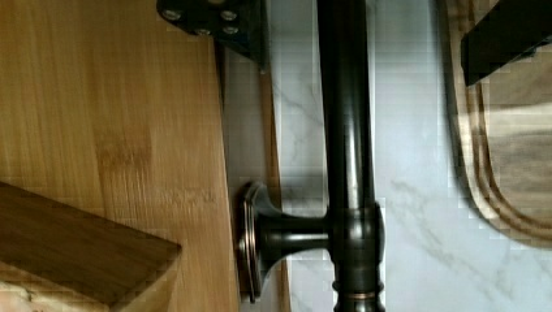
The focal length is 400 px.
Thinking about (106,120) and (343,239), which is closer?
(106,120)

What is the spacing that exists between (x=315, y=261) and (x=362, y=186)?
0.110 meters

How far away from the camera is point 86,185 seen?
0.494 feet

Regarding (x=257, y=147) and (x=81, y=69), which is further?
(x=257, y=147)

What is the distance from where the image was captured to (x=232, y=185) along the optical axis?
15.3 cm

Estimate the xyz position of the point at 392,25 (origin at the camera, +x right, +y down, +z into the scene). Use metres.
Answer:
(0.069, -0.079, 0.250)

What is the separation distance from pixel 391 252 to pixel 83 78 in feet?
0.688

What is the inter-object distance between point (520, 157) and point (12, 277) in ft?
0.814

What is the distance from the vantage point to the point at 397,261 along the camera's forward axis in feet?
0.874

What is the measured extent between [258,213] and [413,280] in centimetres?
14.3

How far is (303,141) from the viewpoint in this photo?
26.5 cm

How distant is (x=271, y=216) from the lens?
0.186 meters

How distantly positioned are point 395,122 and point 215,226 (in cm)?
15.4

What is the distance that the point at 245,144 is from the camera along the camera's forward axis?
7.18 inches

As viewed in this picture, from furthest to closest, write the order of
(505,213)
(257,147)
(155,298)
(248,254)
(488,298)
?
(488,298), (505,213), (257,147), (248,254), (155,298)

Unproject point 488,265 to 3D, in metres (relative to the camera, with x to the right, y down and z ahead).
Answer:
(0.133, 0.073, 0.259)

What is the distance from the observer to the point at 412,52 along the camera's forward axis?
9.84 inches

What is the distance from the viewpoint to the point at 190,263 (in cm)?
14.8

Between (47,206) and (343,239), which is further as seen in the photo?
(343,239)

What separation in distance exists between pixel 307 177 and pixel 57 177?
15.4 centimetres

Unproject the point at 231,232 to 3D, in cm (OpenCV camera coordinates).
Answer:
(-1.8, 2.9, 14.6)

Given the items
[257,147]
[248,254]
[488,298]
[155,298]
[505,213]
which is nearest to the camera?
[155,298]

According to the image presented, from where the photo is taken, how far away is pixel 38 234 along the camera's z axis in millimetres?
126
